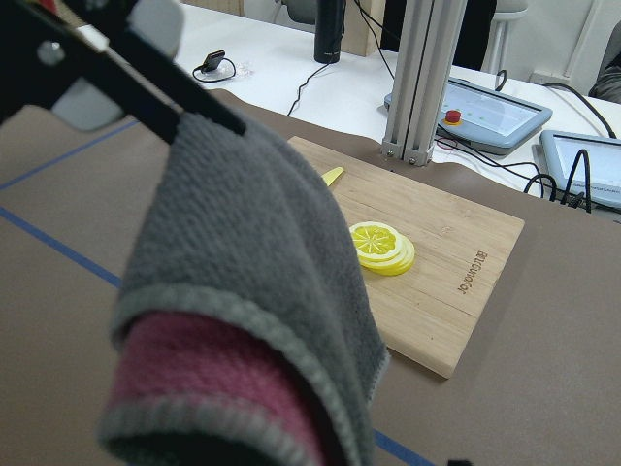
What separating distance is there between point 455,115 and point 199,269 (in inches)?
34.40

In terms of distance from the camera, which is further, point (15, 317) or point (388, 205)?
point (388, 205)

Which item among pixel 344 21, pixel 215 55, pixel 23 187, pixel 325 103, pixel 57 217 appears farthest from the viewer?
pixel 344 21

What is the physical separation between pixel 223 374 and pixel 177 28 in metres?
0.120

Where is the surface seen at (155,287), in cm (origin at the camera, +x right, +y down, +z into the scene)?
(-3.4, 1.2, 9.7)

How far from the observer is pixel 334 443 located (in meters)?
0.103

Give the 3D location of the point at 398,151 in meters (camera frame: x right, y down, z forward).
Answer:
(0.121, -0.111, 0.624)

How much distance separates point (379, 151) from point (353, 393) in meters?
0.564

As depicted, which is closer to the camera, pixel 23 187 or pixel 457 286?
pixel 457 286

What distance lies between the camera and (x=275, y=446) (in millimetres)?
91

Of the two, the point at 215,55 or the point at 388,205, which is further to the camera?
the point at 215,55

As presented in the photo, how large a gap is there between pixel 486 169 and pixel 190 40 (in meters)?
0.944

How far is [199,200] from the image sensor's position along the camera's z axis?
11.0cm

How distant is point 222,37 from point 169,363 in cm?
140.8

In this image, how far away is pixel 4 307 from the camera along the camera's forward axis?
418 millimetres

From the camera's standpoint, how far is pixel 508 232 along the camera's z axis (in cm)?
50.3

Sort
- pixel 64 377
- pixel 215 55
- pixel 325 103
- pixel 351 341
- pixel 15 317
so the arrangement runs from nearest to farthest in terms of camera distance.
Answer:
pixel 351 341
pixel 64 377
pixel 15 317
pixel 325 103
pixel 215 55

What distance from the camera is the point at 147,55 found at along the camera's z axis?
0.135 meters

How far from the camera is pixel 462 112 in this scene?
0.936 m

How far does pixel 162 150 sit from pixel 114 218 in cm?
15.7

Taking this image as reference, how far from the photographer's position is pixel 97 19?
140 mm

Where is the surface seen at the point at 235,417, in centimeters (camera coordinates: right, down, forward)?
(-1.5, 3.7, 8.8)

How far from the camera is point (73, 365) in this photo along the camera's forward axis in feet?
1.229
